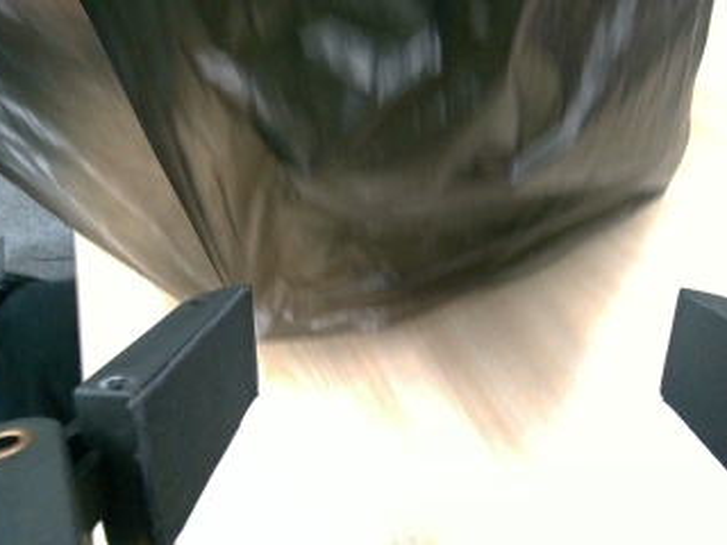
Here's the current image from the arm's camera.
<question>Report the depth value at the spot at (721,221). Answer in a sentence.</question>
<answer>Along the camera's viewing axis, the spot at (721,221) is 0.205 meters out.</answer>
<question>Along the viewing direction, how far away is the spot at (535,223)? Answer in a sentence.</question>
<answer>Judging by eye, the spot at (535,223) is 0.187 meters from the camera.</answer>
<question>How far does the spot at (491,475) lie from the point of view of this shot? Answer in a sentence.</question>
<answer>The range from the camera to the spot at (491,475) is 0.154 meters.</answer>
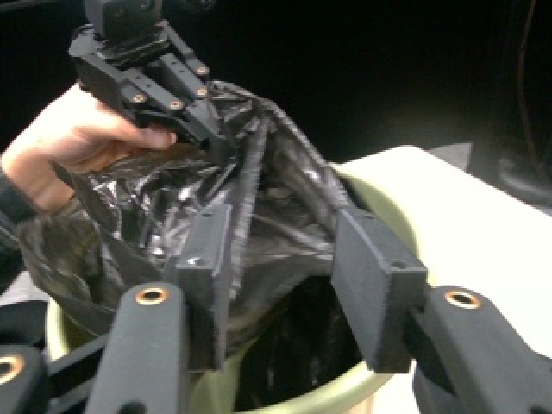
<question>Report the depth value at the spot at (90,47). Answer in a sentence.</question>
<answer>Along the camera's viewing axis, the spot at (90,47) is 0.230 meters out.</answer>
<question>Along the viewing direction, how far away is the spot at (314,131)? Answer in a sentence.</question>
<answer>Judging by eye, the spot at (314,131) is 1.351 meters from the camera.</answer>
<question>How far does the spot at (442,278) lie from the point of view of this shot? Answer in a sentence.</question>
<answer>The range from the camera to the spot at (442,278) is 0.441 meters.</answer>
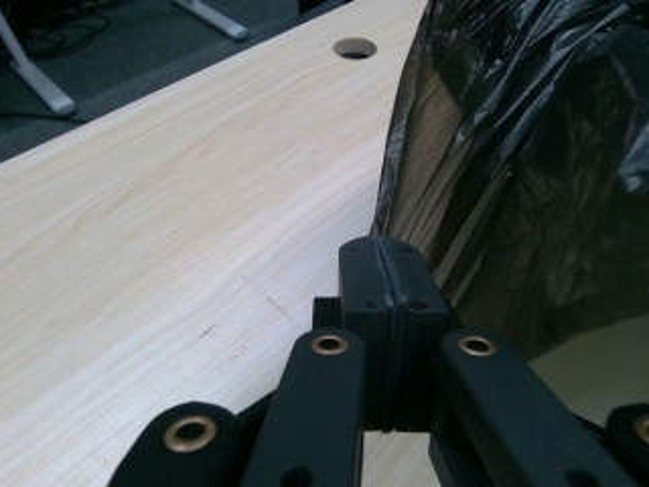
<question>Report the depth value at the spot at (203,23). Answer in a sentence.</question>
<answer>Along the camera's viewing axis, the spot at (203,23) is 1.874 meters out.</answer>
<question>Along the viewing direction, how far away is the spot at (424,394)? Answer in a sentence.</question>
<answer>Judging by eye, the spot at (424,394) is 0.082 meters from the camera.</answer>
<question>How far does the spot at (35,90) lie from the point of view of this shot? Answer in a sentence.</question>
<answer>The range from the camera to the spot at (35,90) is 1.550 meters.</answer>
